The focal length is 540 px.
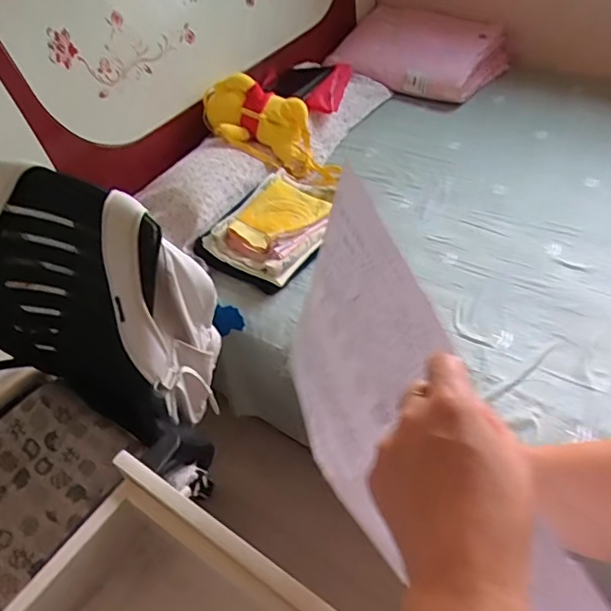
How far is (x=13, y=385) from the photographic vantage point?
3.681ft

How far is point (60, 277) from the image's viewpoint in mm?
950

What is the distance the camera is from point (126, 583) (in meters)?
0.651

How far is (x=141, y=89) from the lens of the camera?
1.394 metres

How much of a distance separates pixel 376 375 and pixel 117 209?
0.471m

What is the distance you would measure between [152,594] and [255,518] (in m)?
0.767

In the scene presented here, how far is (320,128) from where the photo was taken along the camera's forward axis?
161.7 centimetres

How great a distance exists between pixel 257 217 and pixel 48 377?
59.0cm

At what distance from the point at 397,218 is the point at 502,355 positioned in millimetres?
478

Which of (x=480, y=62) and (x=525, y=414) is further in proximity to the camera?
(x=480, y=62)

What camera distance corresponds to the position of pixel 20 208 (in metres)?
0.890

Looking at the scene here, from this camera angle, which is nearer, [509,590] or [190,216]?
[509,590]

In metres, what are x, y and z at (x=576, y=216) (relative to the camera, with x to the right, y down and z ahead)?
(0.668, -0.218, 1.324)

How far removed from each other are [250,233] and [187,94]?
1.830 ft

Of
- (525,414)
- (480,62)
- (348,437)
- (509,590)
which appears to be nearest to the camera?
(509,590)

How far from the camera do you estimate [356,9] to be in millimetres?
2074

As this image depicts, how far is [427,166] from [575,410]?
0.832 m

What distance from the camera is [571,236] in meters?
1.298

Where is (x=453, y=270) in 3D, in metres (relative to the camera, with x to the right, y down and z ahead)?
(0.347, -0.082, 1.263)

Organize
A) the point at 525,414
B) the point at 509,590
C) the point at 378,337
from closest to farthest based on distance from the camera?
the point at 509,590
the point at 378,337
the point at 525,414

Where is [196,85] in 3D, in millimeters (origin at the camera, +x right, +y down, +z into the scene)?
(-316, -642, 1565)

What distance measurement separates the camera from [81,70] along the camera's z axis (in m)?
1.242

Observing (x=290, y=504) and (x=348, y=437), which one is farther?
(x=290, y=504)
